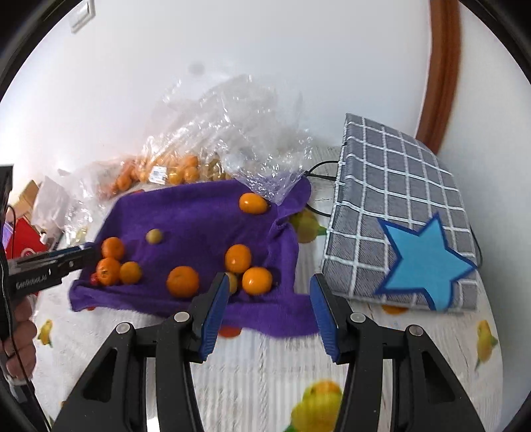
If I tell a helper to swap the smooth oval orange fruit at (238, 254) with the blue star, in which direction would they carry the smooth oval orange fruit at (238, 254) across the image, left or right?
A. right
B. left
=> A. right
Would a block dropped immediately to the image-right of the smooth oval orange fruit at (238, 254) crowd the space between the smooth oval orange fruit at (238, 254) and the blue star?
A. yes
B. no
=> A. yes
